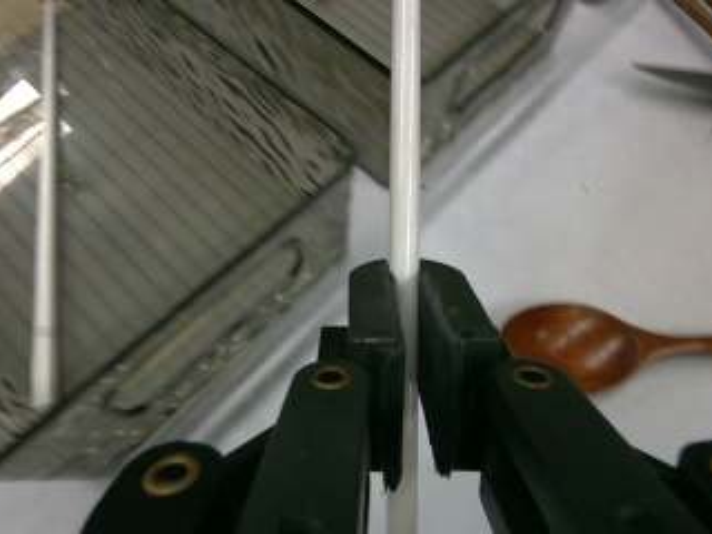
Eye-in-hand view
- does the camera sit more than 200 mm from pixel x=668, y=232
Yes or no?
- yes
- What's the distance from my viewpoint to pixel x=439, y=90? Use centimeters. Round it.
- 20 cm
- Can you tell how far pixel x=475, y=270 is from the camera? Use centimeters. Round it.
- 24 cm
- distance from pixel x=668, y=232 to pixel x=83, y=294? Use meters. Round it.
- 0.29 m
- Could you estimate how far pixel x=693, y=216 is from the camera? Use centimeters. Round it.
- 25 cm
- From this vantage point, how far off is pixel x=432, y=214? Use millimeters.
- 246 mm
